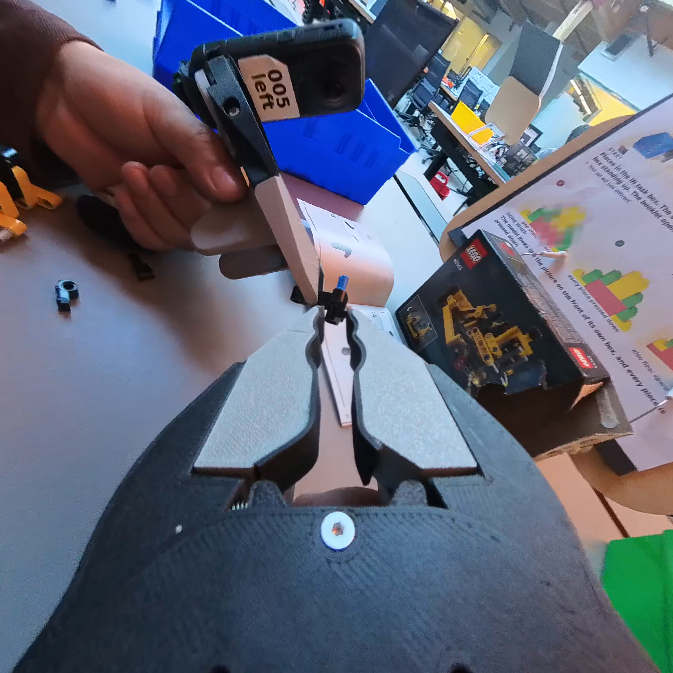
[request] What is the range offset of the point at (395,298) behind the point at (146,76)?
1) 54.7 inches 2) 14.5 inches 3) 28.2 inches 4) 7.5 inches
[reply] 4)
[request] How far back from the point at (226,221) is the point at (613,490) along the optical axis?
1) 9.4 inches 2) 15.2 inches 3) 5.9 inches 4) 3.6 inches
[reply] 4)
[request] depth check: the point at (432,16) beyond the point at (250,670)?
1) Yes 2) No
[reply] 1)
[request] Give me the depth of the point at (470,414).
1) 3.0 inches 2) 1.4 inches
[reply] 1)
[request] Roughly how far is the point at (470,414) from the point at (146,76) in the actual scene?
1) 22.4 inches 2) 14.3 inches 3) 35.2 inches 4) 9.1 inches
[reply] 4)
